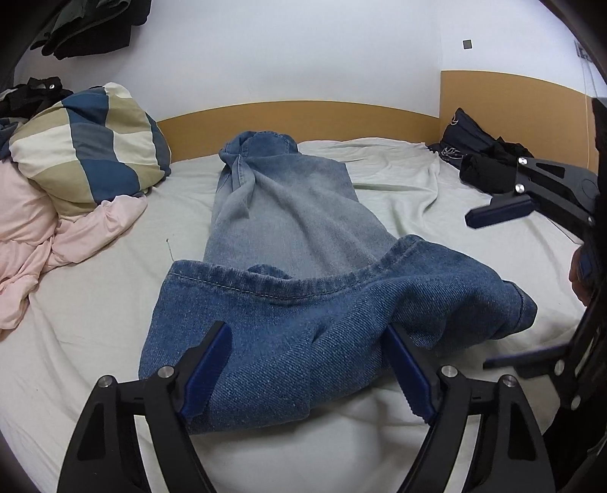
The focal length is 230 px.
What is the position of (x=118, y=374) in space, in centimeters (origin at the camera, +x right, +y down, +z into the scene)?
(-15.4, 9.5, 13.1)

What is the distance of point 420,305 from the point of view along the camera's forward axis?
10.4 cm

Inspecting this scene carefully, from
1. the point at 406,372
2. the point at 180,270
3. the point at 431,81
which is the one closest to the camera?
the point at 406,372

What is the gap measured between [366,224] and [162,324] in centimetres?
24.6

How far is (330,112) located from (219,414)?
1144 mm

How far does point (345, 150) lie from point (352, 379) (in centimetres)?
92.8

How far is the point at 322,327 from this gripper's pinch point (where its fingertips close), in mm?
25

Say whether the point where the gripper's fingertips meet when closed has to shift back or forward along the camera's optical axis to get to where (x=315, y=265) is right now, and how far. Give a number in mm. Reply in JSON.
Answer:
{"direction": "forward", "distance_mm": 107}

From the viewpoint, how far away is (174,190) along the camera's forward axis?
1.694ft

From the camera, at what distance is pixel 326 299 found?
13.9 centimetres

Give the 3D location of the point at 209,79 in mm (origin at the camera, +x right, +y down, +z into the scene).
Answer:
(-403, -774, 714)

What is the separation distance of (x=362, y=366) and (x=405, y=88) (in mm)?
1350

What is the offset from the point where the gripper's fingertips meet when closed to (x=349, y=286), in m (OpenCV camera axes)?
(0.029, -0.018, 0.014)

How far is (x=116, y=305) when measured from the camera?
19.6 cm

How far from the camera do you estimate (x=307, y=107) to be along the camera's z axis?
895 mm

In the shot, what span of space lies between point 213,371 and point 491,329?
0.463ft

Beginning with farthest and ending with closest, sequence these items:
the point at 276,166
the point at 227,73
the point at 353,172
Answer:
1. the point at 227,73
2. the point at 353,172
3. the point at 276,166

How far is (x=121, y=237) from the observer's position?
0.328 meters

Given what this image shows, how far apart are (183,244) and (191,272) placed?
0.179 meters

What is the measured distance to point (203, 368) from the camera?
0.074 m

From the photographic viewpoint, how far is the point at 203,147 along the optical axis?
0.860 m

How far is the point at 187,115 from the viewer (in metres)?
0.762

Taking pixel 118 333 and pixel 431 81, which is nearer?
pixel 118 333

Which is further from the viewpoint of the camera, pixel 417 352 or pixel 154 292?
pixel 154 292

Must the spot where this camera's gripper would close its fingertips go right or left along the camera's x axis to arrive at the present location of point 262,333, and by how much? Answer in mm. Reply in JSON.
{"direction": "left", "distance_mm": 23}

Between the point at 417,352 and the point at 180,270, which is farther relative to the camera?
the point at 180,270

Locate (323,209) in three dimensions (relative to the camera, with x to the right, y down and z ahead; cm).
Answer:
(2.8, -7.1, 32.7)
